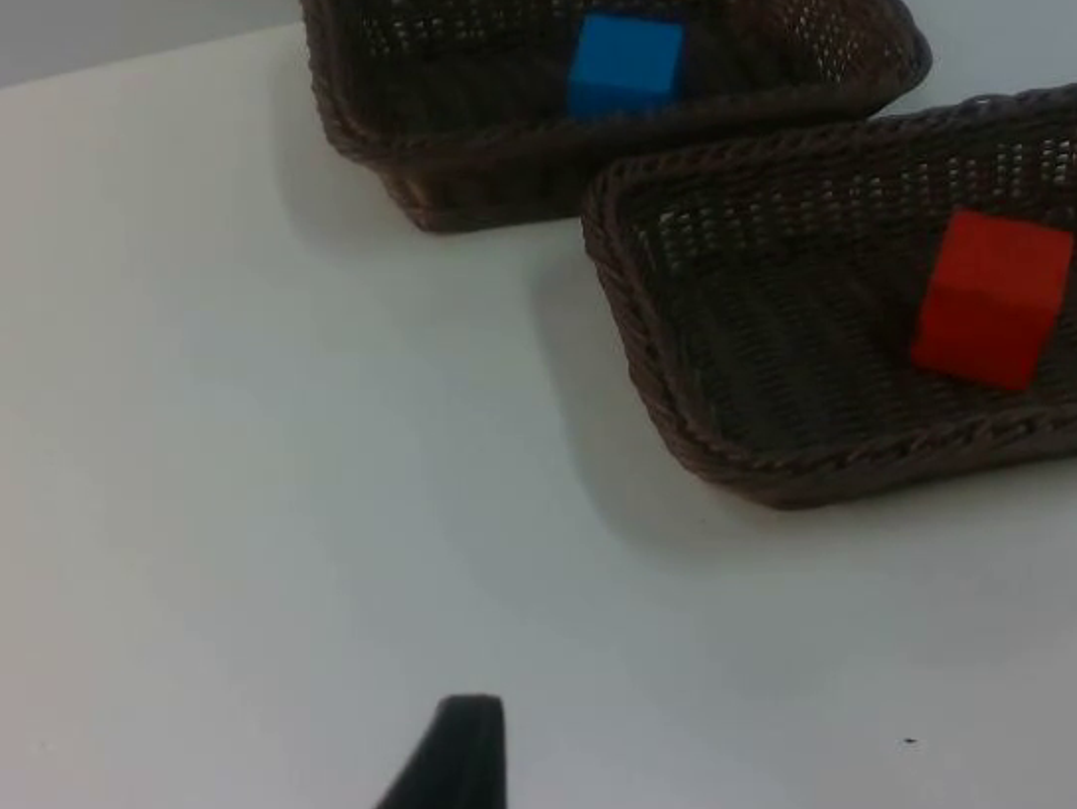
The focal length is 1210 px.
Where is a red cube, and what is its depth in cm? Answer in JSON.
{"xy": [993, 293], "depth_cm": 48.1}
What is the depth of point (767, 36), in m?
0.682
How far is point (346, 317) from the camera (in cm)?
56.9
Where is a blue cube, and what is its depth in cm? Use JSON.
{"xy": [627, 60], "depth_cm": 58.3}
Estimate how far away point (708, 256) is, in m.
0.562
